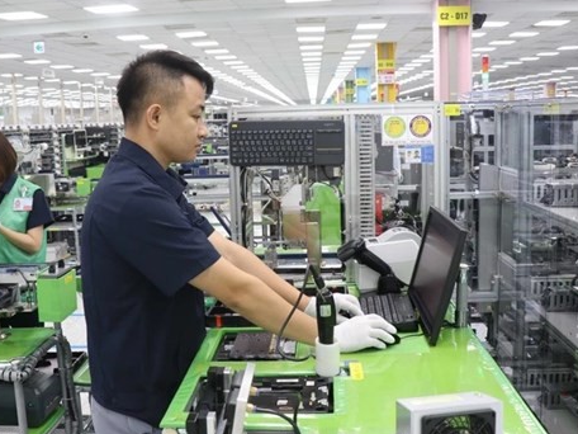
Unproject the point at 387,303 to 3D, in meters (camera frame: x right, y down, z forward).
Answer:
(0.36, 0.32, 2.29)

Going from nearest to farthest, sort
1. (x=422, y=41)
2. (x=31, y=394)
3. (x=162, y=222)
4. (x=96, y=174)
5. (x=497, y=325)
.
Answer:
(x=162, y=222) → (x=31, y=394) → (x=497, y=325) → (x=96, y=174) → (x=422, y=41)

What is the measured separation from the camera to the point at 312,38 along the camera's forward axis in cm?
1221

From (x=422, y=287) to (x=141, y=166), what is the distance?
3.50 ft

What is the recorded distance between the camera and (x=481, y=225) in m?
4.30

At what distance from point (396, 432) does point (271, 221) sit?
7.25 feet

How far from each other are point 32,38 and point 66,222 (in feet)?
13.4

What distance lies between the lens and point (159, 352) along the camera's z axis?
1.71m

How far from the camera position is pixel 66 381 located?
9.89 feet

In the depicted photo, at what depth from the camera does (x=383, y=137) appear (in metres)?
2.90

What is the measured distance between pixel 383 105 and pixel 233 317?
1267 mm

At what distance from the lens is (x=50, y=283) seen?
9.03 ft

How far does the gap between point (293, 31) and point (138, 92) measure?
9.88 m

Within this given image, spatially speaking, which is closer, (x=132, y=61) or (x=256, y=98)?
(x=132, y=61)

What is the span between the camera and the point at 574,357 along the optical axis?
3103 mm

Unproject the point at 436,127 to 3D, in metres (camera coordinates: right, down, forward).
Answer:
(0.69, -0.42, 2.89)

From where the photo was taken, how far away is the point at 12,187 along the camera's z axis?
11.1 feet

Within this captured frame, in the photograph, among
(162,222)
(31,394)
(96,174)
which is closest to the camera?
(162,222)

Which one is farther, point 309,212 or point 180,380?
point 309,212

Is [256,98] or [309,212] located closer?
[309,212]

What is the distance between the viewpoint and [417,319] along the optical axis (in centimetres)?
212

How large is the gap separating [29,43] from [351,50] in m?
6.98

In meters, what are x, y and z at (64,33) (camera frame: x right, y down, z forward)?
(-3.77, -3.07, 10.22)
